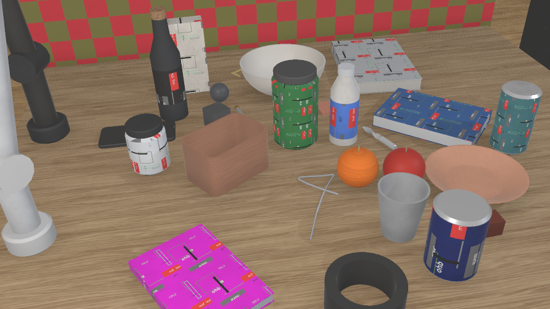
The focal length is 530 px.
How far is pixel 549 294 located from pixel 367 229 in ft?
0.851

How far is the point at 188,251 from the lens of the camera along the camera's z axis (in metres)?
0.772

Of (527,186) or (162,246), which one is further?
(527,186)

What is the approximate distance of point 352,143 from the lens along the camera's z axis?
1.018 m

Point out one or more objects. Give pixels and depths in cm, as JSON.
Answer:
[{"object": "cup", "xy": [399, 213], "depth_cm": 75.4}, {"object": "can", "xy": [515, 116], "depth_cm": 92.6}, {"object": "book", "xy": [432, 118], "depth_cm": 103.9}]

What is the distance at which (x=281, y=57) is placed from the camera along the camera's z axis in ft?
4.158

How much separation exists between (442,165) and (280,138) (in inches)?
11.64

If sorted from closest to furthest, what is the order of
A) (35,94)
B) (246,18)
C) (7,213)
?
(7,213) < (35,94) < (246,18)

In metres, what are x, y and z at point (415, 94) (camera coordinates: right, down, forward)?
(0.297, -0.128, 1.124)

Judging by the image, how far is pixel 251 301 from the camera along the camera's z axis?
691mm

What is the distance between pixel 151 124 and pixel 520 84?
2.144 feet

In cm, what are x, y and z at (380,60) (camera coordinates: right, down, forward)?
(25.0, -22.4, 126.2)

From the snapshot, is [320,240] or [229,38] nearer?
[320,240]

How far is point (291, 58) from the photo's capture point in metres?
1.265

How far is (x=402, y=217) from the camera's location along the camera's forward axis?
29.82 inches

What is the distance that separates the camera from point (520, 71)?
1.251 metres

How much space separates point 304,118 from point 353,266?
0.340 meters

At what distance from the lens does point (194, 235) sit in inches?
31.47
